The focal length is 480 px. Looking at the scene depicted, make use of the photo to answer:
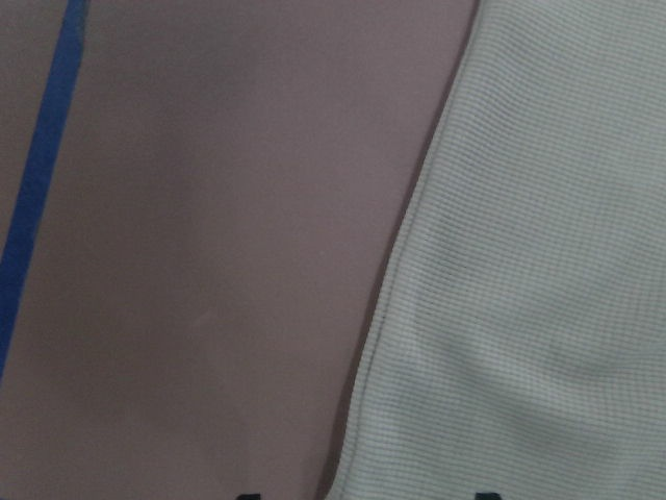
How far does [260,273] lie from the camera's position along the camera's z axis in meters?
0.165

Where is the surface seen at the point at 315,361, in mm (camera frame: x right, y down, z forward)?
(-6, 37, 164)

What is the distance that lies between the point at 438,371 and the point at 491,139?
0.267 ft

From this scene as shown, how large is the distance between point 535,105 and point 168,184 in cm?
13.0

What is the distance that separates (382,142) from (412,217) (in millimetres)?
28

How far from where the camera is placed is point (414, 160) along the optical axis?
0.168 meters

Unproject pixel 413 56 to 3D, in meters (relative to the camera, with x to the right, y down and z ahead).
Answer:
(0.028, -0.069, 0.170)

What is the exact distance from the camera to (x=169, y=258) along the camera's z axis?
16.6 cm

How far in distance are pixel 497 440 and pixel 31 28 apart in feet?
0.704

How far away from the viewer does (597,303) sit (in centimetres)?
16.4

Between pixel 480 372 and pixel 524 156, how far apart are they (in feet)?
0.247

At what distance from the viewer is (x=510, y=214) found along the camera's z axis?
6.54 inches

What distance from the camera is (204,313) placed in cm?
16.5

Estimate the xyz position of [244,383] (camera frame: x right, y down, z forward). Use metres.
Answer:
(-0.030, 0.044, 0.163)

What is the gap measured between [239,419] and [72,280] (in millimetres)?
74

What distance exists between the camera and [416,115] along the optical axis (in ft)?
0.554

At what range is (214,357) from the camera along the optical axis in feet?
0.537

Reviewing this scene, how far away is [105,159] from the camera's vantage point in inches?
6.59
